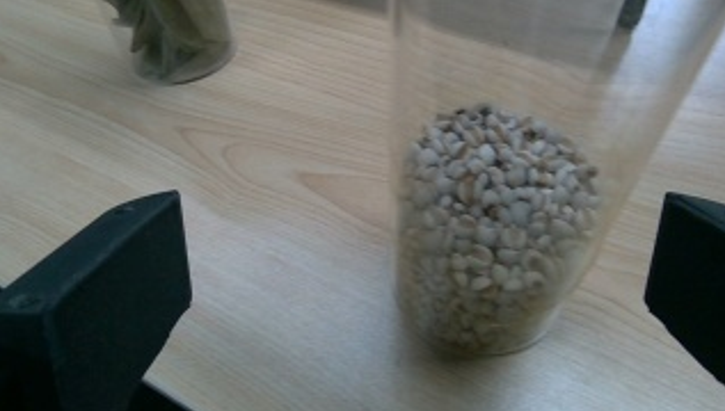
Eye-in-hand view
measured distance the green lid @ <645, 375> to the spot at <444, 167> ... not visible
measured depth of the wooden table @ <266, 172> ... 22.8 cm
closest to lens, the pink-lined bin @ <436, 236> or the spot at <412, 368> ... no pink-lined bin in view
